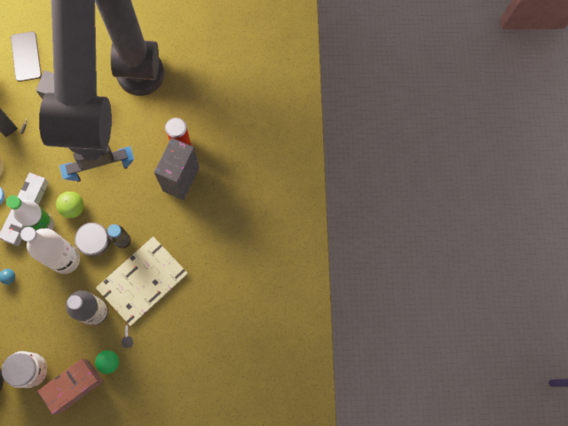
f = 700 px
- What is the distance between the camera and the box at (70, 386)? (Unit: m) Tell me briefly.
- Maybe 1.65m.
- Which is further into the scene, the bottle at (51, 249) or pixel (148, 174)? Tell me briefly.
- Pixel (148, 174).
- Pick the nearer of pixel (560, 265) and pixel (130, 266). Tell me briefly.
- It's pixel (130, 266).
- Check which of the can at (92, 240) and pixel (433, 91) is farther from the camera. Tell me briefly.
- It's pixel (433, 91).
